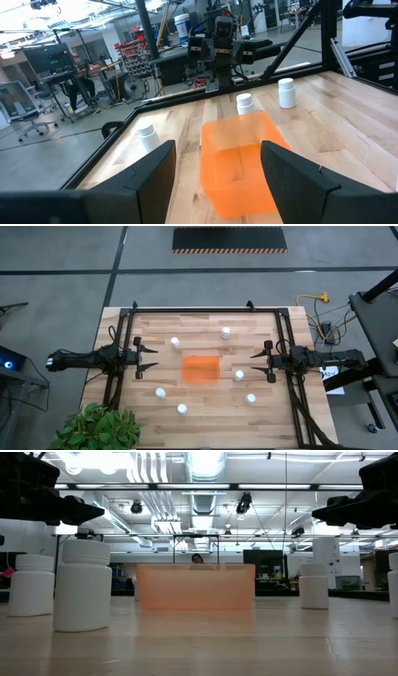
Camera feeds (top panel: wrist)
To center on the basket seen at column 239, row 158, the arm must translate right.
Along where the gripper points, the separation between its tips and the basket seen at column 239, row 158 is 0.250 m.
